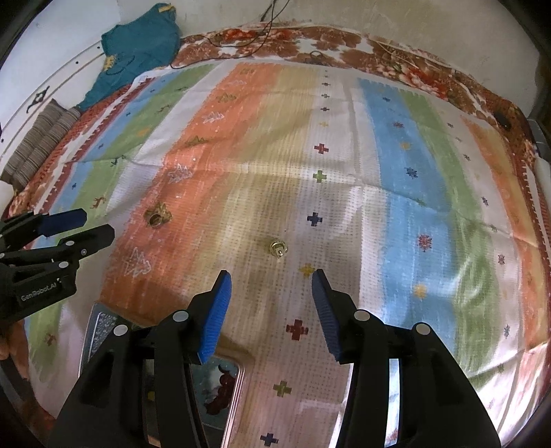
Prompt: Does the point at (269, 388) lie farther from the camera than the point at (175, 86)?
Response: nope

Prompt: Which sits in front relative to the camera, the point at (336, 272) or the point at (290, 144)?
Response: the point at (336, 272)

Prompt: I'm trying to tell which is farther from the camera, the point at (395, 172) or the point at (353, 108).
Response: the point at (353, 108)

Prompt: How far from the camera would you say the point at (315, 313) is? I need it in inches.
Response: 7.1 in

